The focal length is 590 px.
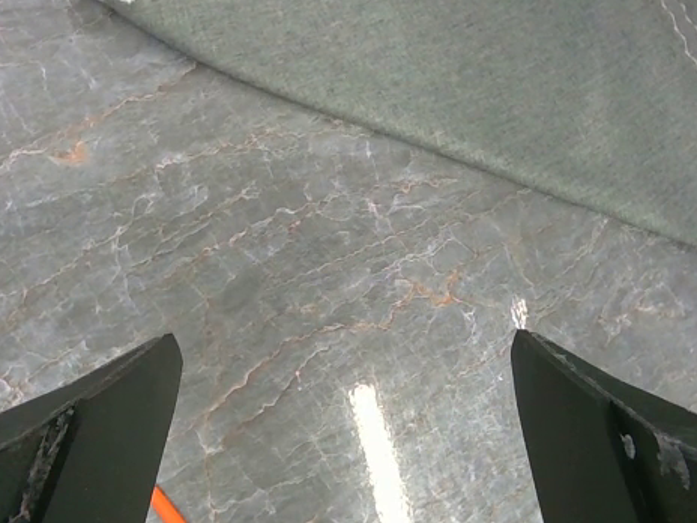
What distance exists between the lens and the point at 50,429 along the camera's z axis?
0.287 feet

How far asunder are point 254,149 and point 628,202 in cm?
29.9

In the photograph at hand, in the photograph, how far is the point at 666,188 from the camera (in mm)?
483

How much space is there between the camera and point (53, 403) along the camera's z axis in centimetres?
9.9

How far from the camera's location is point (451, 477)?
15.32 inches

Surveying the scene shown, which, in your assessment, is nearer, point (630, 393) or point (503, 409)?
point (630, 393)

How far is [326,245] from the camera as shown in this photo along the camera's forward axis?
39.4 cm

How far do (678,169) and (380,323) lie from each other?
0.297 meters

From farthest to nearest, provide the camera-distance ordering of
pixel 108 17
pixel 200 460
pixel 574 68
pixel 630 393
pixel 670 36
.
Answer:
pixel 670 36, pixel 574 68, pixel 108 17, pixel 200 460, pixel 630 393

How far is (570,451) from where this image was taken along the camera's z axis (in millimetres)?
110

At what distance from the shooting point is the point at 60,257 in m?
0.347

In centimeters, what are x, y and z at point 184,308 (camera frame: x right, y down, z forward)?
(-10.1, 2.9, 36.1)

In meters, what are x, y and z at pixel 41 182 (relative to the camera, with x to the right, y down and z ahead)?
(-0.183, -0.047, 0.351)

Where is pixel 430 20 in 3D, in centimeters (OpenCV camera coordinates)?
(6.2, -18.2, 44.8)

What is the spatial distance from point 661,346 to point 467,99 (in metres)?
0.244

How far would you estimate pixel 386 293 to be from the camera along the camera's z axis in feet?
1.310

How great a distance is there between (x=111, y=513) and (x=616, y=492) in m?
0.088

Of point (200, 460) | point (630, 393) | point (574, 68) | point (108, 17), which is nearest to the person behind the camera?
point (630, 393)

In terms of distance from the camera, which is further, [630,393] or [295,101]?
[295,101]

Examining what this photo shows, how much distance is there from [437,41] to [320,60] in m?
0.096

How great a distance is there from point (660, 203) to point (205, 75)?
36.8cm

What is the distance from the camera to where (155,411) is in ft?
0.430

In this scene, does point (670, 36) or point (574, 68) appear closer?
point (574, 68)
